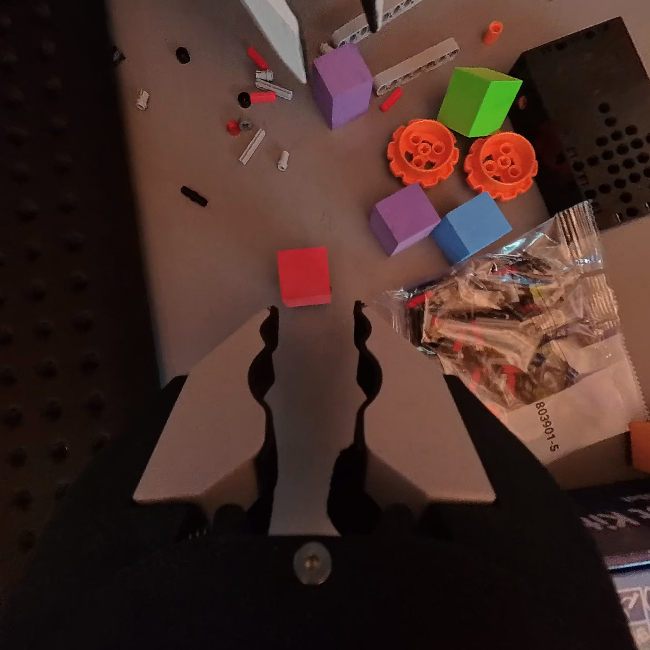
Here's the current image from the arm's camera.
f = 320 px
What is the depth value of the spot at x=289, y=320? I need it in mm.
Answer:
192 millimeters
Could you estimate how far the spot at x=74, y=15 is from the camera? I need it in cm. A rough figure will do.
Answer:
19 centimeters
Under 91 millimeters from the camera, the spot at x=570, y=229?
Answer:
No
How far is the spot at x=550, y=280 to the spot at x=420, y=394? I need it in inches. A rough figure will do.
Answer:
6 inches
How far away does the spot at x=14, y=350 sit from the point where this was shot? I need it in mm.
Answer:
168 millimeters
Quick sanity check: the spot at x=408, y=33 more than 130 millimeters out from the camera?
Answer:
Yes
